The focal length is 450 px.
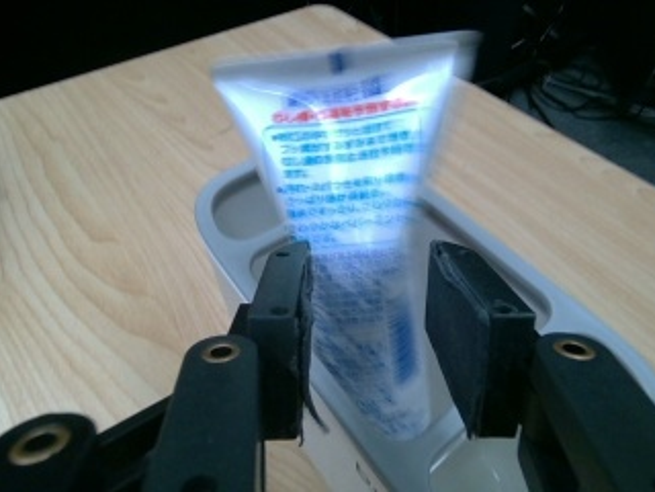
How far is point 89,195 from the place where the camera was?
32.1cm

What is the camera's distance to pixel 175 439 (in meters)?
0.052

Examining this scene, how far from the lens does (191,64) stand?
440 mm

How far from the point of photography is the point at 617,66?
5.295ft

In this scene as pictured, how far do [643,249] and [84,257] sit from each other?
36.7 cm

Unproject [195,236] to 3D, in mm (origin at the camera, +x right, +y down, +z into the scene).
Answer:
(-87, -6, 296)

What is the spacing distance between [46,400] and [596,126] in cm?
178.7

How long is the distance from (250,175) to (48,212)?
0.222 metres

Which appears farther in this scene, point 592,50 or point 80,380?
point 592,50

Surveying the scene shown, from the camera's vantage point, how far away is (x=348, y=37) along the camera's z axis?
48.1 centimetres

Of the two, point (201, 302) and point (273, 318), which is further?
point (201, 302)

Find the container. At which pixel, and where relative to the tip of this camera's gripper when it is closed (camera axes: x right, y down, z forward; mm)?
[228, 222], offset (-44, -14, 39)

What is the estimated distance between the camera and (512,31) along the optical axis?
150.0 centimetres

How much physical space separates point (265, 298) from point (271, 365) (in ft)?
0.038

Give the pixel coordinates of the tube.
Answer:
[361,236]

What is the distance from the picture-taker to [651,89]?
168.8 centimetres

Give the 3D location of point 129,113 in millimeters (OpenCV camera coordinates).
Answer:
(-171, -114, 385)

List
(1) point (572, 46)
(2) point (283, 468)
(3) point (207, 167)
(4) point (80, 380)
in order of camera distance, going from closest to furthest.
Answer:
(2) point (283, 468)
(4) point (80, 380)
(3) point (207, 167)
(1) point (572, 46)

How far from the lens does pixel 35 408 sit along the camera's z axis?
222 mm
